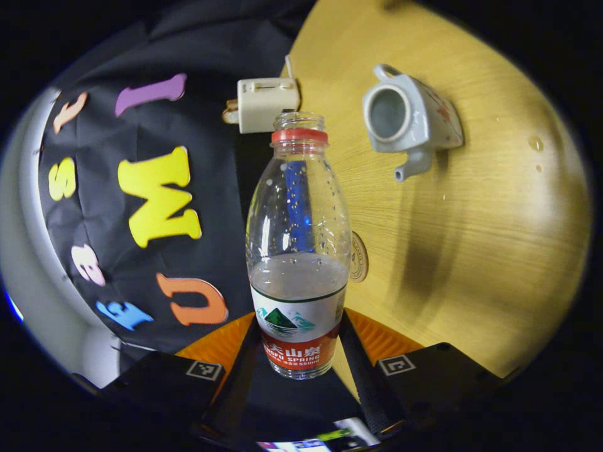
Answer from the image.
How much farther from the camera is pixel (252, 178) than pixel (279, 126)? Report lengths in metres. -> 0.483 m
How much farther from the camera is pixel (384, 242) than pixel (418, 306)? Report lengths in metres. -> 0.064 m
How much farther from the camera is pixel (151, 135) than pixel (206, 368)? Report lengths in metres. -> 0.406 m
